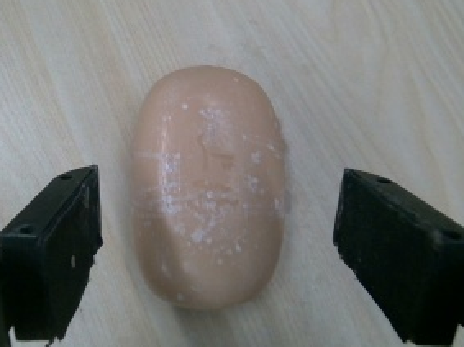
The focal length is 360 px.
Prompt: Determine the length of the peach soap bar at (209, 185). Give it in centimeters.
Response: 9.0

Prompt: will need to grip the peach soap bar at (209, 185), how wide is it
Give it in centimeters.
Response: 5.6

